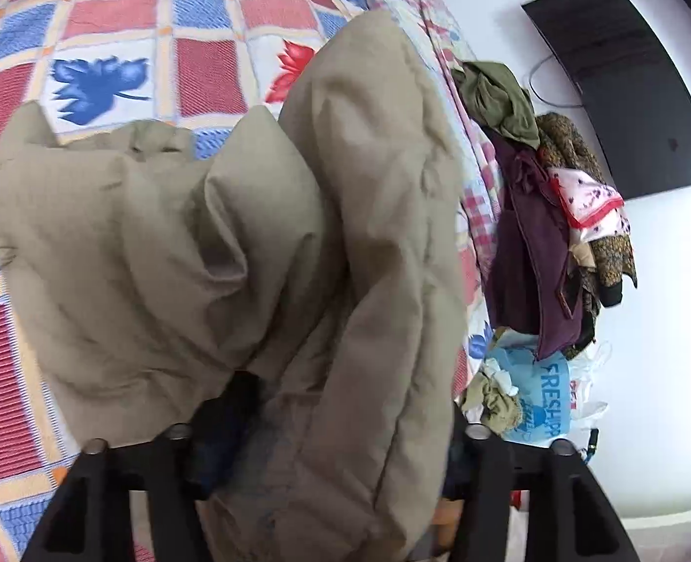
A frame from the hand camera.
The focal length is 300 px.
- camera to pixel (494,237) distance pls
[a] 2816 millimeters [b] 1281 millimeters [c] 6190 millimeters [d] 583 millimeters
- d
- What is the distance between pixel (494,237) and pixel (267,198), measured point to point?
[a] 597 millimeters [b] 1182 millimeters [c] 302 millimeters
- a
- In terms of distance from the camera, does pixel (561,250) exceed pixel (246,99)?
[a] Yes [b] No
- a
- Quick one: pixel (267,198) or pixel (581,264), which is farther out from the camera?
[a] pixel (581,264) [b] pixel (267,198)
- a
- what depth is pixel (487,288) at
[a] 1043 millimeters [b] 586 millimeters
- b
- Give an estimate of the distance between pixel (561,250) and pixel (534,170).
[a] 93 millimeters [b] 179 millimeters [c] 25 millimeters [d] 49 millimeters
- b
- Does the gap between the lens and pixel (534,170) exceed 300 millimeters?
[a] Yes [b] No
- a
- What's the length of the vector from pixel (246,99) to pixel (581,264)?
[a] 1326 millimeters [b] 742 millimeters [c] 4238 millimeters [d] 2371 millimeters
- b
